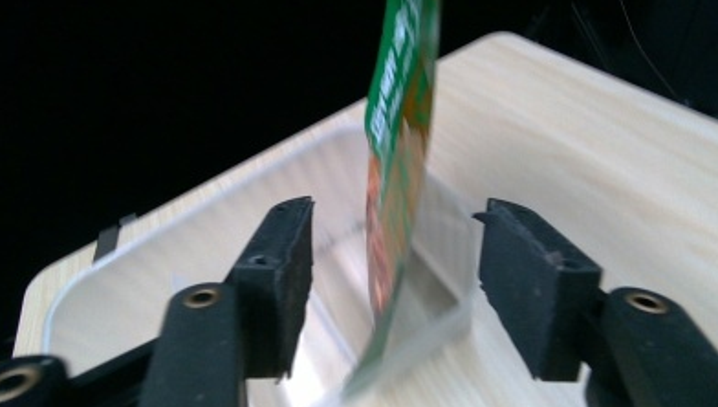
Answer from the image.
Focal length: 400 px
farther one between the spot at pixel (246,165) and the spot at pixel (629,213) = spot at pixel (246,165)
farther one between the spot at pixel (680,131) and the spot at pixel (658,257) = spot at pixel (680,131)
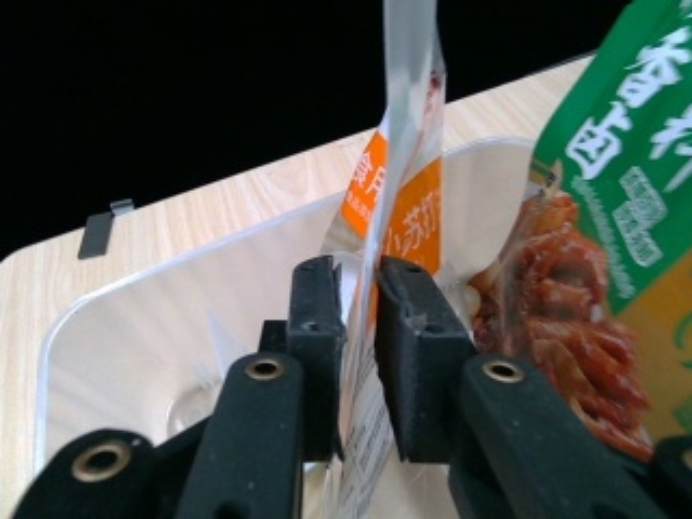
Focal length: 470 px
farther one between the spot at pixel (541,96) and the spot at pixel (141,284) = spot at pixel (541,96)
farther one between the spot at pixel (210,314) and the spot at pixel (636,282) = spot at pixel (210,314)
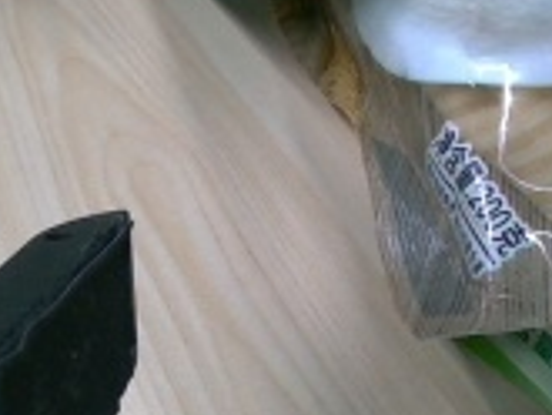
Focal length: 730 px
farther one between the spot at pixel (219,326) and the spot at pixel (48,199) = spot at pixel (48,199)
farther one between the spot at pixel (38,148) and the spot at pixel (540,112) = spot at pixel (38,148)
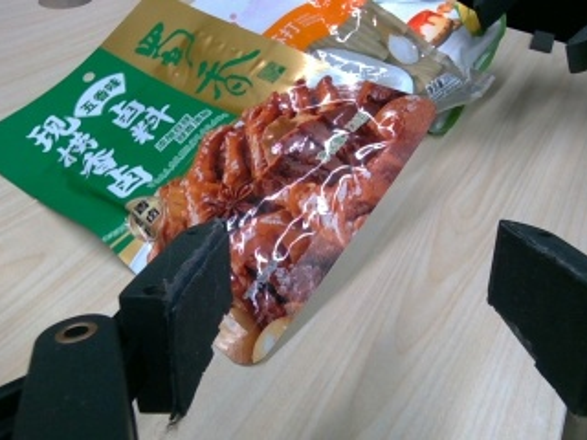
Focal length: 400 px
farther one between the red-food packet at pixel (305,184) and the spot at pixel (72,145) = spot at pixel (72,145)
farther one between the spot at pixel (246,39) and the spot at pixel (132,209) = spot at pixel (246,39)
